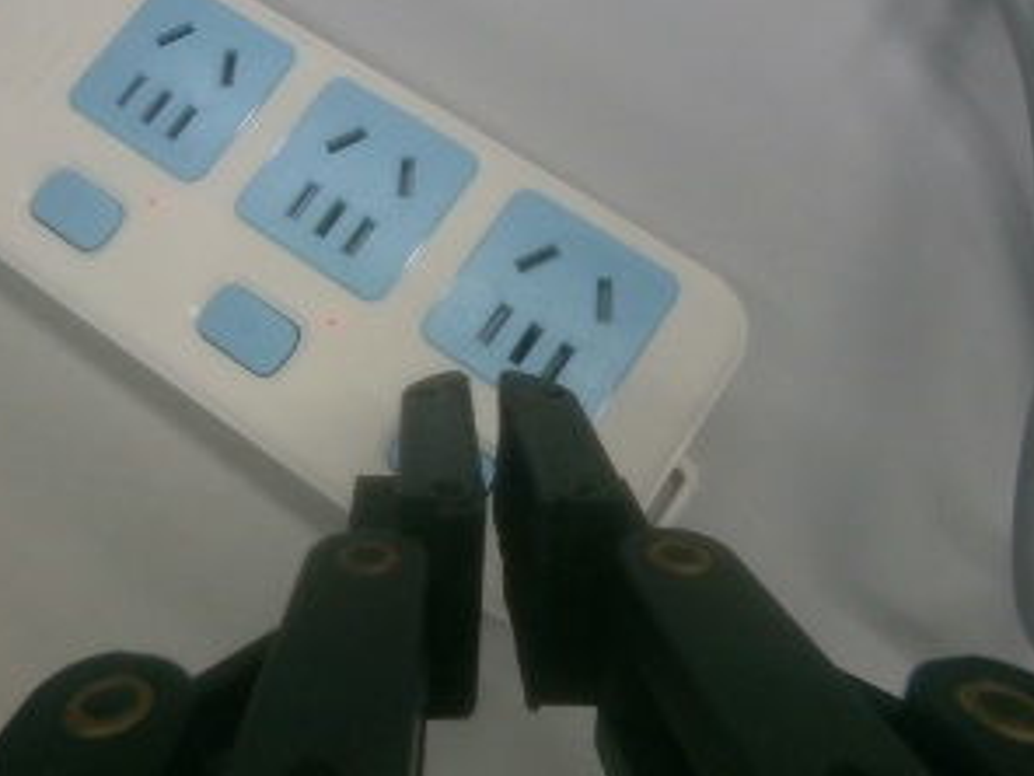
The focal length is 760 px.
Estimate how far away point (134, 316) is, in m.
0.138
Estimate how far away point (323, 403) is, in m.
0.132
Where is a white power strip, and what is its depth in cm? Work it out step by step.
Location: (309, 246)
Endpoints: (211, 409), (403, 89)
Apparent span = √((403 - 211)² + (409 - 89)²) = 373 px
Actual span ≈ 7.0 cm
Depth = focal length · actual span / apparent span = 760 · 7.0 / 373 = 14.3 cm
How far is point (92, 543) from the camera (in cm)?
15.9
